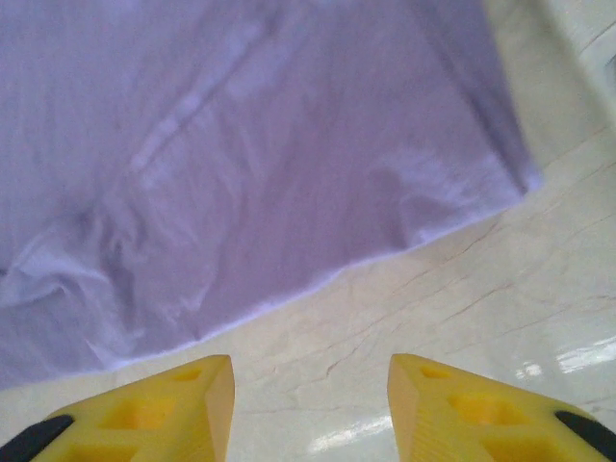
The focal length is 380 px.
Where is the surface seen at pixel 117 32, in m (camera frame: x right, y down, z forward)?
(-0.114, -0.123, 0.230)

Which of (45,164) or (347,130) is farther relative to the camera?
(45,164)

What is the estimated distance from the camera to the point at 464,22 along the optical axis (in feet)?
0.55

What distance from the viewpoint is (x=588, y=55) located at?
14.0cm

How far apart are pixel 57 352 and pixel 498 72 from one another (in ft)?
1.20

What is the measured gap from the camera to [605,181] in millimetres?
159

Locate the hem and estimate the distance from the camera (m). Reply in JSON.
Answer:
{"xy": [318, 279], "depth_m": 0.215}

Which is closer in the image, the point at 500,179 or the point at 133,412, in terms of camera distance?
the point at 133,412

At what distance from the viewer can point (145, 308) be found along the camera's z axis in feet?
0.87

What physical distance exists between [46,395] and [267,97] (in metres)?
0.32

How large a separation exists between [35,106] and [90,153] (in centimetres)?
5.9

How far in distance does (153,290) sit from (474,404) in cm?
23.3

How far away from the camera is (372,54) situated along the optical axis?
0.18 meters

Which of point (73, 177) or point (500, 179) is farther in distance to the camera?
point (73, 177)

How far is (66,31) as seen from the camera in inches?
9.60

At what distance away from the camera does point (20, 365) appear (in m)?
0.33

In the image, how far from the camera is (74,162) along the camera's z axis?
0.26 meters

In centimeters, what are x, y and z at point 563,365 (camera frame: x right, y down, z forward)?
(12.4, 6.3, 17.9)
